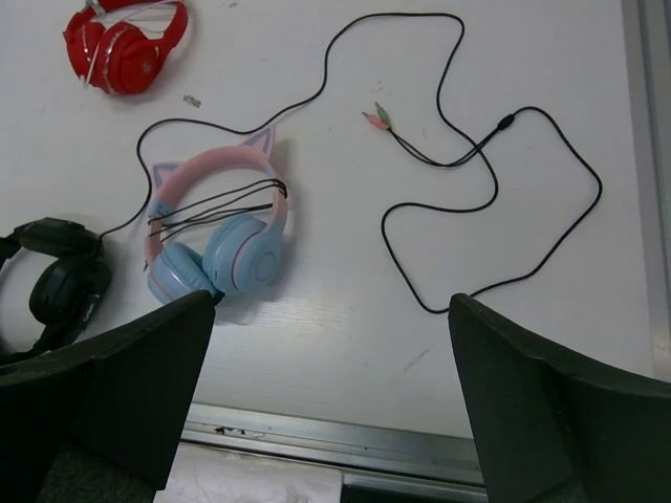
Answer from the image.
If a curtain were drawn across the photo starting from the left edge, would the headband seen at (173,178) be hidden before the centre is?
Yes
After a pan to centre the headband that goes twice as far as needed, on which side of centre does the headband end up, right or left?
Right
